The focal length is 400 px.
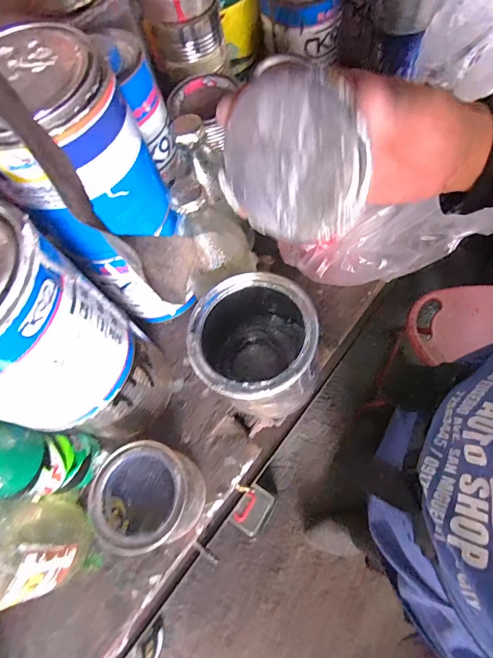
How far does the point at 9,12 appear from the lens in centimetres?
37.9

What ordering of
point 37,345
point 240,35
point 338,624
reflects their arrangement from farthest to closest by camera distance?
point 338,624, point 240,35, point 37,345

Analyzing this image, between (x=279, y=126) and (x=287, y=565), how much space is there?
48.46 inches

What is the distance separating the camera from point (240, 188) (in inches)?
8.79

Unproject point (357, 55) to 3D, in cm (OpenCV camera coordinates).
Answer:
(15.8, -38.5, 53.0)

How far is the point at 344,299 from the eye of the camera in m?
0.423

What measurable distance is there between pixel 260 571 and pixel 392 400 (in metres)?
0.621

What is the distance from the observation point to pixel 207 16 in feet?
1.229

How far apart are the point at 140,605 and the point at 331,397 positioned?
3.280ft

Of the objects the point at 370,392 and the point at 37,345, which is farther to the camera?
the point at 370,392

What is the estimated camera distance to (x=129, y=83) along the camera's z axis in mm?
319

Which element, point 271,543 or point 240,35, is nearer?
point 240,35

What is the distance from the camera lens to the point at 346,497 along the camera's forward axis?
1.211 metres

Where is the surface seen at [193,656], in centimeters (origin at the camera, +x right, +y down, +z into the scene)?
(-13.2, 84.5, 113.0)

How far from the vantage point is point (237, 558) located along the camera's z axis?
3.903ft

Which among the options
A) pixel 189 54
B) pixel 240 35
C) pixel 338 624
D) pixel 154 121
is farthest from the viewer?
pixel 338 624

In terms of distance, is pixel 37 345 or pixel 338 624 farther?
pixel 338 624

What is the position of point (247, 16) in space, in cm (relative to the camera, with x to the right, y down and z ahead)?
(0.3, -38.4, 46.8)

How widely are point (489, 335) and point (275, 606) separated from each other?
90.5cm

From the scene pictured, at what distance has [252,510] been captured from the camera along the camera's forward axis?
3.201 ft

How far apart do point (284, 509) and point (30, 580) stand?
3.276 feet

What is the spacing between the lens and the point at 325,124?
178 mm

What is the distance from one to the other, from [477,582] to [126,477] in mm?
252
